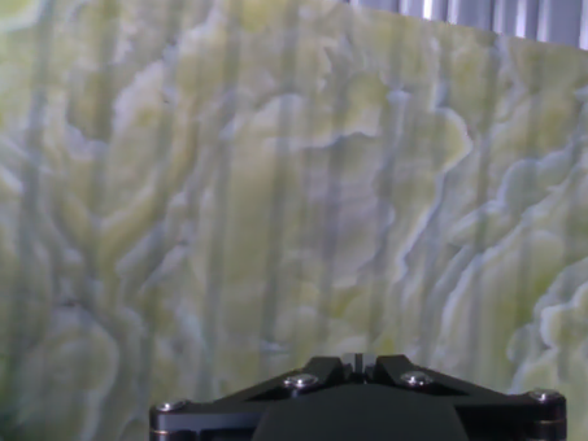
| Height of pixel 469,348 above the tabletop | 0 centimeters |
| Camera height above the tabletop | 43 centimeters |
